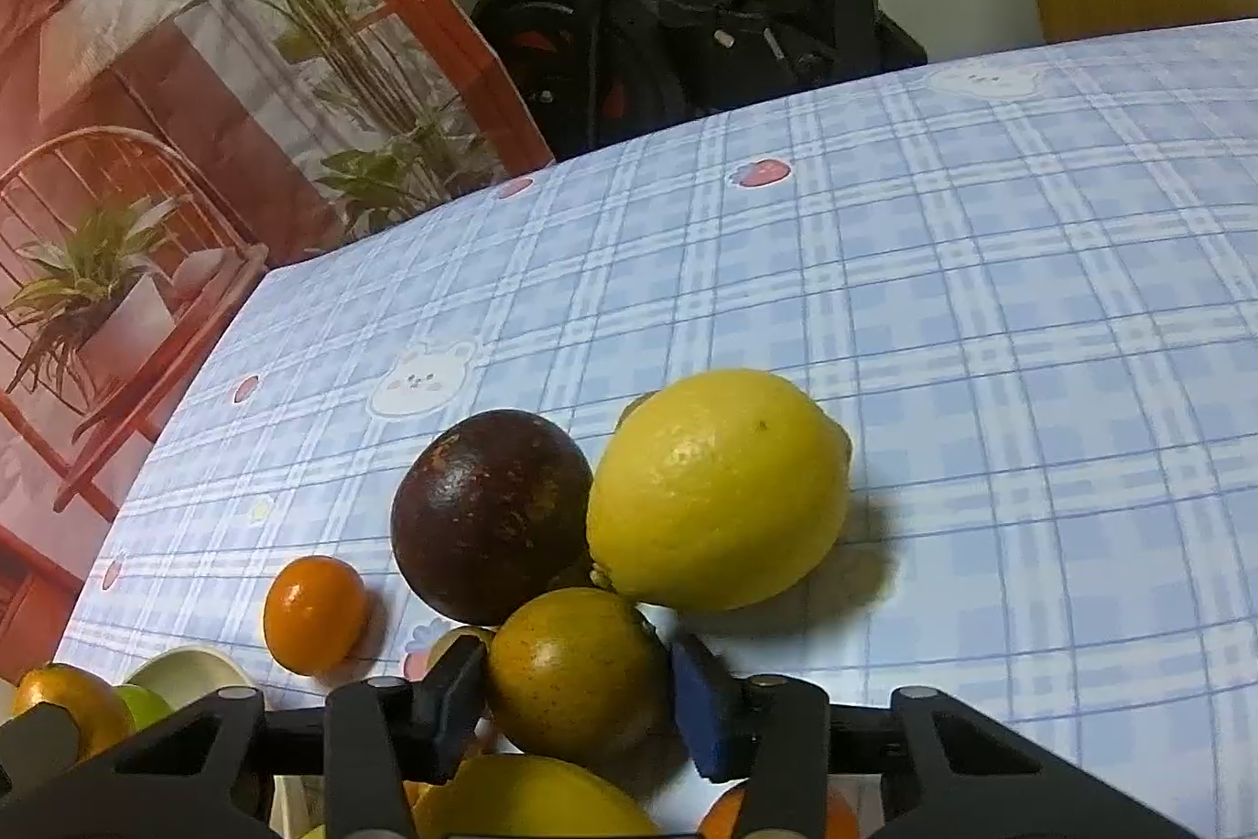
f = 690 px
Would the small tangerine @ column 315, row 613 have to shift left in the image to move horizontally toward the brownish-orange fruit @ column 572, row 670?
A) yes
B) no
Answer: B) no
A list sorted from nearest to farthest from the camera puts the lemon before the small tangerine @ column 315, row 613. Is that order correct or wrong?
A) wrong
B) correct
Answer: B) correct
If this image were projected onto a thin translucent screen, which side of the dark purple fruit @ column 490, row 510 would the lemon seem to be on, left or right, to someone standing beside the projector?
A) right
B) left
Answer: A) right
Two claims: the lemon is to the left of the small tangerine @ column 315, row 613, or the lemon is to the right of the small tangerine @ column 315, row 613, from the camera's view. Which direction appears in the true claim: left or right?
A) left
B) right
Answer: B) right
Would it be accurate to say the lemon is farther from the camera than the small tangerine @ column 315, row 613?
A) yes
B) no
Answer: B) no
